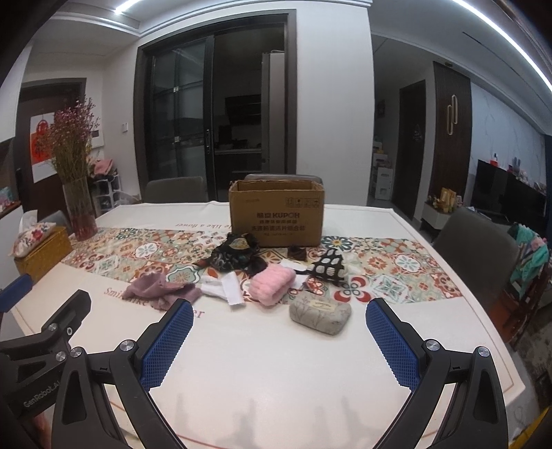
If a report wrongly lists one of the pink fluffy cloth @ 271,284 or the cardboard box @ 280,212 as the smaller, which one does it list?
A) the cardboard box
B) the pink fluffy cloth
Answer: A
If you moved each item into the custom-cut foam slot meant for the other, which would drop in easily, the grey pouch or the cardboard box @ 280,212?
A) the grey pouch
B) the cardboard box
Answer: A
